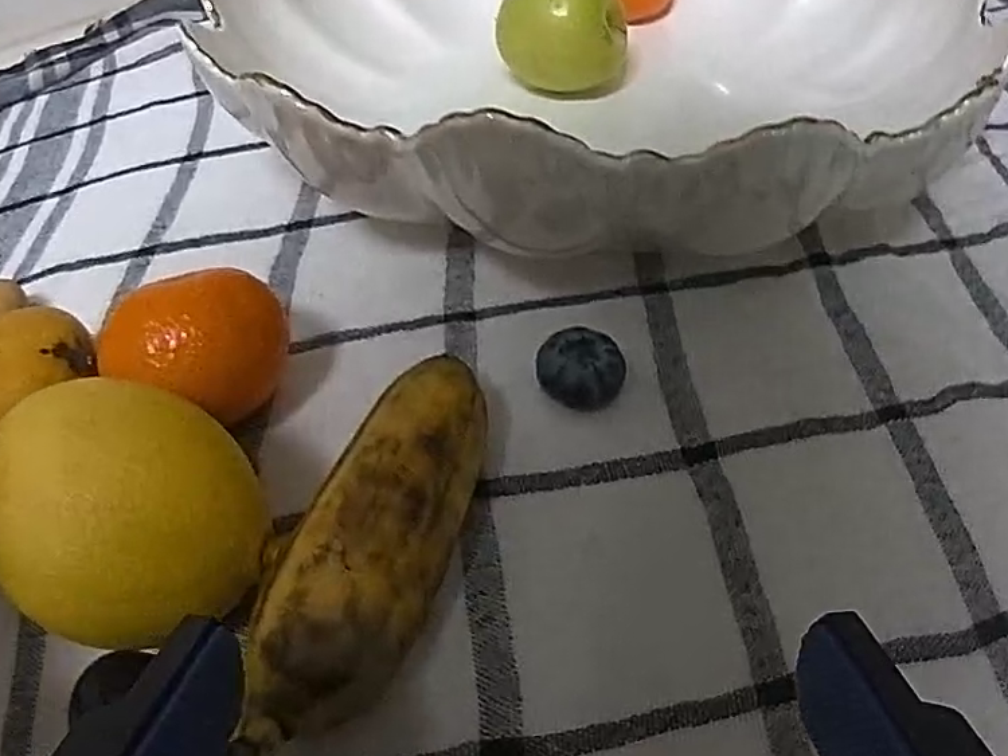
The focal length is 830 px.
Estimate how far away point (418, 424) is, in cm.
16.8
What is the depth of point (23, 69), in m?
0.377
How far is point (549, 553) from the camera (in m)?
0.174
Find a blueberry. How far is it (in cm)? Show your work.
Pixel: (577, 365)
Endpoints: (537, 352), (623, 384)
Span in pixels = sqrt((623 - 537)^2 + (384 - 352)^2) = 92 px
True span: about 2.2 cm
Distance from the camera = focal length * true span / span in pixels = 830 * 2.2 / 92 = 19.8 cm
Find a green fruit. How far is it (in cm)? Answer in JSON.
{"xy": [562, 20], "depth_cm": 27.3}
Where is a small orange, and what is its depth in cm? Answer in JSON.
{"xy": [204, 336], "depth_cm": 17.8}
